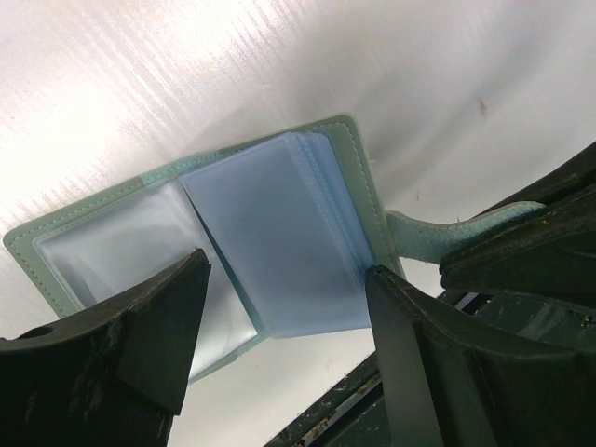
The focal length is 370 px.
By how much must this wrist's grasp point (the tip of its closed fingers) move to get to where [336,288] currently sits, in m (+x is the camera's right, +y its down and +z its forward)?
(0.022, 0.007, 0.004)

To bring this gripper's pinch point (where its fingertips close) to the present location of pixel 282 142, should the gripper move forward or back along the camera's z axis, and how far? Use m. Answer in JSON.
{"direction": "back", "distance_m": 0.021}

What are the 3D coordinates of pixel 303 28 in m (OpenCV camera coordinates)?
(0.001, -0.090, 0.163)

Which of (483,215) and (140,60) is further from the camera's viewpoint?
(140,60)

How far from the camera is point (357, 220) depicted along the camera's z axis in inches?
5.43

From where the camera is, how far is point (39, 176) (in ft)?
0.480

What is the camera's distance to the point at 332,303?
15.8 centimetres

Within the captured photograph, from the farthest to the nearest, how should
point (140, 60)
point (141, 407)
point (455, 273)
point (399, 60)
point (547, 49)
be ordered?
1. point (547, 49)
2. point (399, 60)
3. point (140, 60)
4. point (455, 273)
5. point (141, 407)

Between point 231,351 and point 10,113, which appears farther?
point 231,351

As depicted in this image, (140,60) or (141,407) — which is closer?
(141,407)

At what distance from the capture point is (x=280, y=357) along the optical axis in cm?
20.7

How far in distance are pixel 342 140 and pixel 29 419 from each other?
10.7 cm

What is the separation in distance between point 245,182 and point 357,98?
0.078 metres

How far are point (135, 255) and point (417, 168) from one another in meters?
0.151

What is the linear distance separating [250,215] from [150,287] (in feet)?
0.165

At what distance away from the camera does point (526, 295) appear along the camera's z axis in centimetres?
11.9

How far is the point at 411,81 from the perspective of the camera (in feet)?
0.615

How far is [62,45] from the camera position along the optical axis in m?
0.137

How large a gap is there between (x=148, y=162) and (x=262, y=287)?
0.074 m

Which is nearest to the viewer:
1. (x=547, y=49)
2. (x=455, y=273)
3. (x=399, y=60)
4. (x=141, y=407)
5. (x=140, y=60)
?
(x=141, y=407)

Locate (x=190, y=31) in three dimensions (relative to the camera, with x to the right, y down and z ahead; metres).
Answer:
(-0.046, -0.081, 0.149)

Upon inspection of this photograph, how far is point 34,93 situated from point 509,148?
244mm

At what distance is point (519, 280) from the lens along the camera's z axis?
0.379 ft

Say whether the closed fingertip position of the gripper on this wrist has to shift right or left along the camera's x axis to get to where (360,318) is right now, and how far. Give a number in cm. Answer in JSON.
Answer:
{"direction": "right", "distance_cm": 3.2}

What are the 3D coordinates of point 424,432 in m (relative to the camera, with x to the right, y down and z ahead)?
(0.029, 0.048, 0.084)

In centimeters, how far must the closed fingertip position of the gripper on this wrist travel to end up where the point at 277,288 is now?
1.7

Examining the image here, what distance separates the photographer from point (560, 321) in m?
0.279
